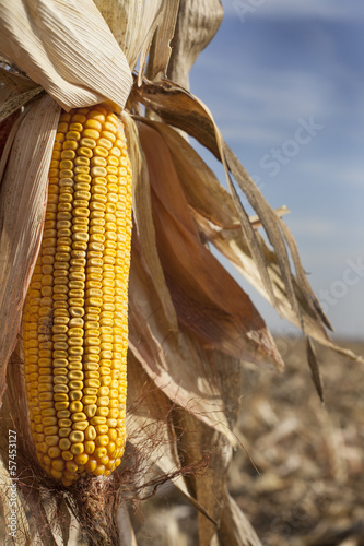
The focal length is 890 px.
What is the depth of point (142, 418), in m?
0.43
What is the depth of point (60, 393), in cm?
38.2
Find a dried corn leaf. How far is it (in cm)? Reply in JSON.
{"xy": [199, 268], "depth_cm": 45.3}
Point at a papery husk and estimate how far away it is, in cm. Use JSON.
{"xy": [230, 217], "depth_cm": 46.8}
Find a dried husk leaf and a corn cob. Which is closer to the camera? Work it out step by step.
Dried husk leaf: at (236, 242), depth ≈ 48.9 cm
Corn cob: at (82, 303), depth ≈ 38.6 cm
Depths: 38.6 < 48.9
Answer: corn cob
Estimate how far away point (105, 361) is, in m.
0.39
